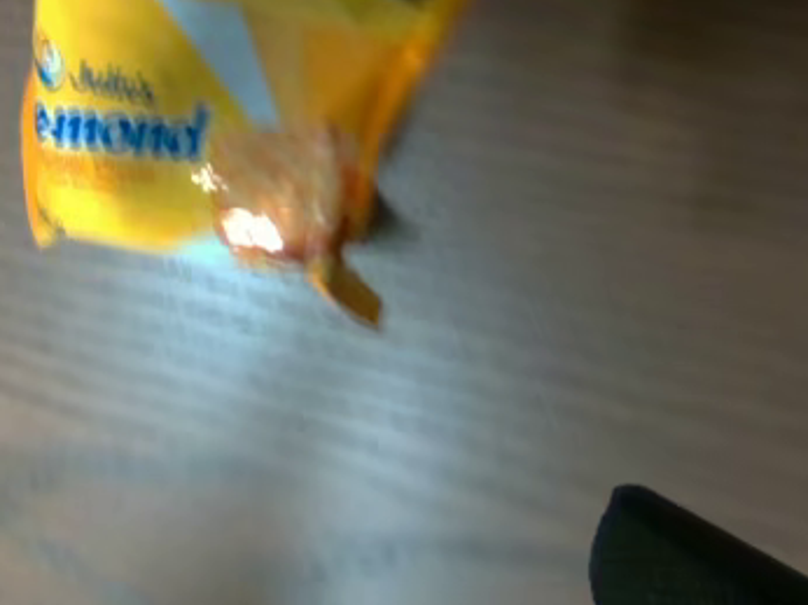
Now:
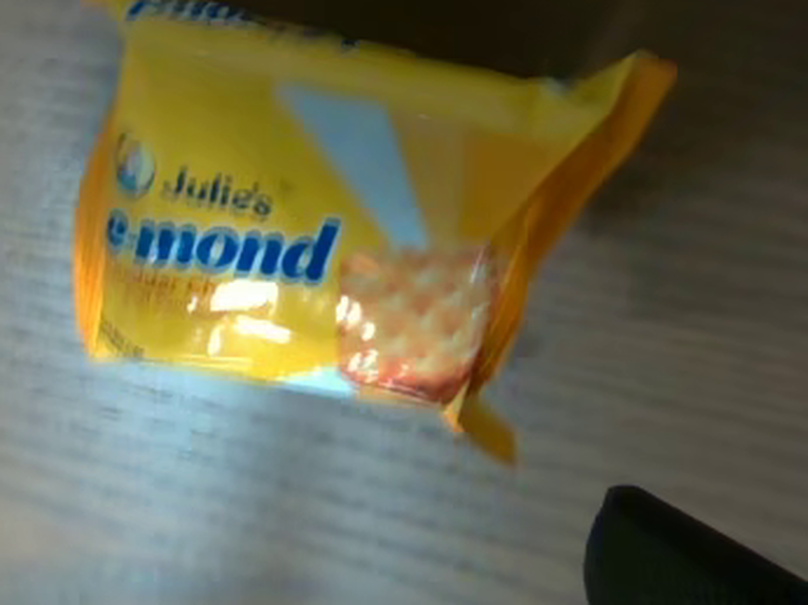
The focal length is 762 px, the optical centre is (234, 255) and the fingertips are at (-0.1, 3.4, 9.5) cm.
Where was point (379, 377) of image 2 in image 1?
[252, 243]
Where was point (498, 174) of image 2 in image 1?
[335, 63]
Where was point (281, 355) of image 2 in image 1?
[176, 227]
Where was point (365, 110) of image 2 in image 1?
[225, 11]
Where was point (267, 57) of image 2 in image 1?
out of view
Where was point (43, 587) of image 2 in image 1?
[16, 472]
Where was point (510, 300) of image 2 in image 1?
[361, 178]
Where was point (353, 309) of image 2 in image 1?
[225, 183]
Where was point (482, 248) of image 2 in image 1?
[326, 129]
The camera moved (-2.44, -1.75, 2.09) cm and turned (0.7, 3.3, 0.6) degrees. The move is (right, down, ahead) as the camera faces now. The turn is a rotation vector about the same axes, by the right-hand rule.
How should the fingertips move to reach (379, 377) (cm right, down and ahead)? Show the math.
Match in image 1: (252, 243)
Lens distortion: small
With the camera's turn undone = (252, 243) rotated by (-0.7, -3.3, -0.6) degrees = (208, 252)
Shift in x = 208 - 379 = -171 px
Pixels from centre = 208 - 234 = -26 px
Depth = (focal length * move right - pixels from centre * move ahead) / shift = (762 * (-2.44) - (-26) * 2.09) / (-171) = (-1859.28 - (-54.34)) / (-171) = -1804.94 / (-171) = 10.6 cm
Right of the camera = (x - centre x) * depth / focal length = (379 - 234) * 10.6 / 762 = 2.0 cm
Down from the camera = (y - centre y) * depth / focal length = (377 - 255) * 10.6 / 762 = 1.7 cm
From the fingertips = (right, down, depth) - fingertips = (2.0, 1.7, 10.6) - (-0.1, 3.4, 9.5) = (2.1, -1.7, 1.1) cm
If I closed now, would that point be between the fingertips? no
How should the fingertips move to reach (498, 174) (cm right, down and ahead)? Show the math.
Match in image 1: (335, 63)
Lens distortion: small
With the camera's turn undone = (335, 63) rotated by (-0.7, -3.3, -0.6) degrees = (288, 73)
Shift in x = 288 - 498 = -210 px
Pixels from centre = 288 - 234 = 54 px
Depth = (focal length * move right - pixels from centre * move ahead) / shift = (762 * (-2.44) - 54 * 2.09) / (-210) = (-1859.28 - 112.86) / (-210) = -1972.14 / (-210) = 9.4 cm
Right of the camera = (x - centre x) * depth / focal length = (498 - 234) * 9.4 / 762 = 3.3 cm
Down from the camera = (y - centre y) * depth / focal length = (174 - 255) * 9.4 / 762 = -1.0 cm
From the fingertips = (right, down, depth) - fingertips = (3.3, -1.0, 9.4) - (-0.1, 3.4, 9.5) = (3.4, -4.4, -0.1) cm
If I closed now, would that point be between the fingertips? no
